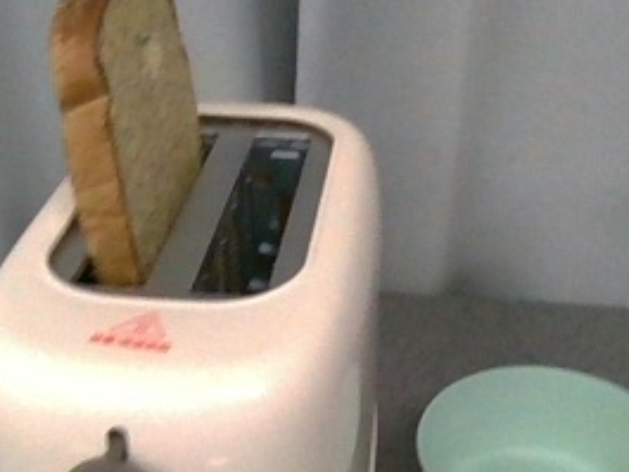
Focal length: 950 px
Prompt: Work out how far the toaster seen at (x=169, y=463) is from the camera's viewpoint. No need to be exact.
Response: The camera is 26 cm from the toaster seen at (x=169, y=463).

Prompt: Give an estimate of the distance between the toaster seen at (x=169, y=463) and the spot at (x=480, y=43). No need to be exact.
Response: It's about 35 cm.

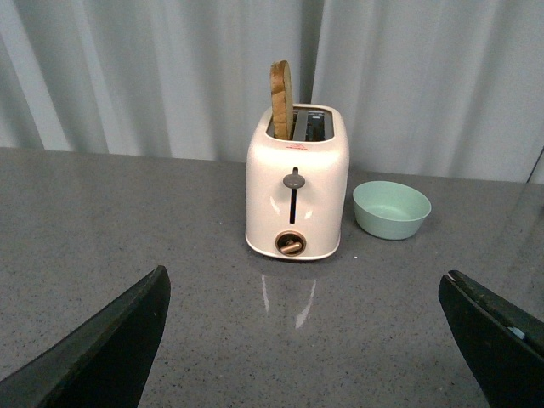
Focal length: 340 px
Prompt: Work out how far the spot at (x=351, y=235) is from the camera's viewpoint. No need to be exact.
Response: The camera is 52 cm from the spot at (x=351, y=235).

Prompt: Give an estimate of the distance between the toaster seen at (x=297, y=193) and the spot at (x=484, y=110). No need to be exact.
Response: It's about 48 cm.

